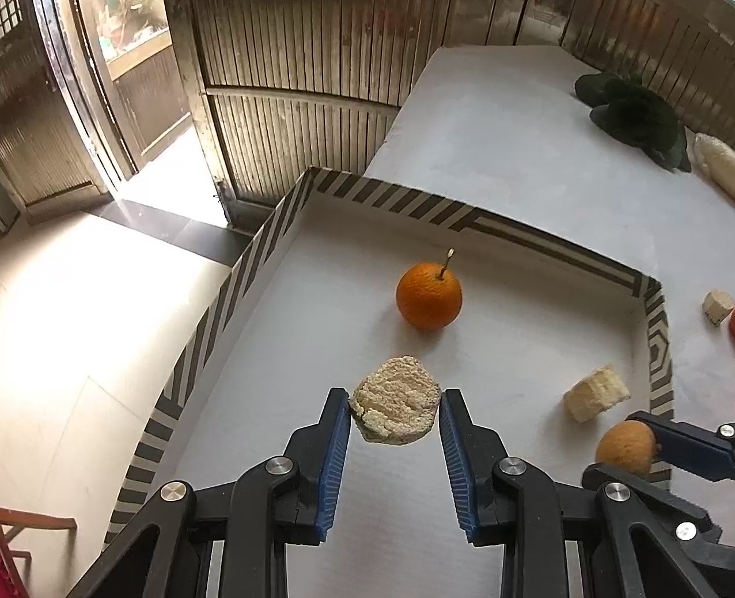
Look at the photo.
farthest of the spot at pixel (189,345) and the spot at pixel (161,163): The spot at pixel (161,163).
measured depth of the spot at pixel (223,218): 1284 millimeters.
camera-to-spot at pixel (545,365) distance: 167 millimeters.
the spot at pixel (359,325) depth value: 178 millimeters.
camera-to-spot at pixel (303,294) distance: 186 millimeters.
